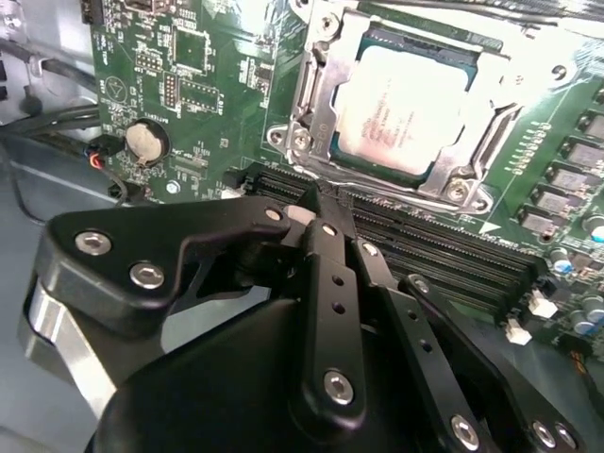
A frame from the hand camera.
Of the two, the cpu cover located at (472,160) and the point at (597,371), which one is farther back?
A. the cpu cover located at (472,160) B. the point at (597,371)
B
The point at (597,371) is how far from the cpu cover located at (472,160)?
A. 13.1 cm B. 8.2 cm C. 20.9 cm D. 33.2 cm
A
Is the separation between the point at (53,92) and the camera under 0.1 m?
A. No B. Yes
A
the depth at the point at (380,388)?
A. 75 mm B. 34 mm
A
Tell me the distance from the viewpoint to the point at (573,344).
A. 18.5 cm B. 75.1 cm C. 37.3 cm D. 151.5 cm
A
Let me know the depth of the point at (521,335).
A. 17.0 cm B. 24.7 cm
A
